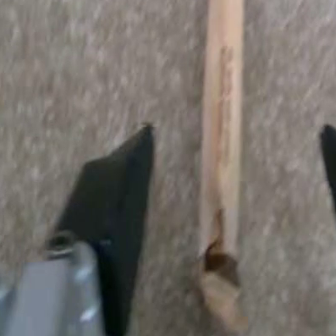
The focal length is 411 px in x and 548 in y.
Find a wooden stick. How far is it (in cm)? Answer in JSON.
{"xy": [221, 67], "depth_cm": 17.3}
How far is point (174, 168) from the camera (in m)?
0.164
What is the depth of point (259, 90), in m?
0.197
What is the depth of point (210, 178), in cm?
15.3
